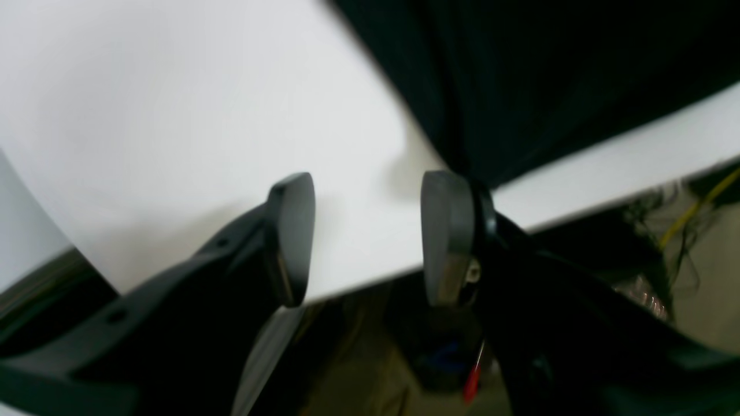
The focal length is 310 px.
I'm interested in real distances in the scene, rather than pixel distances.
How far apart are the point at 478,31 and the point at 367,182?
10.0 cm

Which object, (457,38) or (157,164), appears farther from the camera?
(157,164)

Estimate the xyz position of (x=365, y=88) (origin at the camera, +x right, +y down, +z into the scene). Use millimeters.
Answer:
(-6, -68, 174)

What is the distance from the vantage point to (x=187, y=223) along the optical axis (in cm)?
24.6

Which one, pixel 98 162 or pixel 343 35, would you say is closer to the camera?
pixel 343 35

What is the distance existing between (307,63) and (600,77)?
0.489 feet

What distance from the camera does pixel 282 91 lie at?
18.3cm

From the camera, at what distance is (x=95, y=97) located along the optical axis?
0.684ft

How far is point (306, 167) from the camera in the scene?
202mm

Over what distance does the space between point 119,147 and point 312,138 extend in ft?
0.49

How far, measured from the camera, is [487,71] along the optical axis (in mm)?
159

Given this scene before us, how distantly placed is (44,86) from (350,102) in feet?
0.71

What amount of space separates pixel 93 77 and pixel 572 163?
0.991 ft

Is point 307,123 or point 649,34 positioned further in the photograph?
point 307,123

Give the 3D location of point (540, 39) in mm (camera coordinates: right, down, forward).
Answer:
(79, -83, 150)

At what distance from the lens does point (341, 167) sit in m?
0.20

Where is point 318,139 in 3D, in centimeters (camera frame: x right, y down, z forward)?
(-3.6, -4.4, 19.3)

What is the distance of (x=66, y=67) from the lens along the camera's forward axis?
202 millimetres

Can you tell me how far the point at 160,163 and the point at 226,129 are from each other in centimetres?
6.6

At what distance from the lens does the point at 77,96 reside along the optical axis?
211 millimetres

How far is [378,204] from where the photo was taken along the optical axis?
202 mm
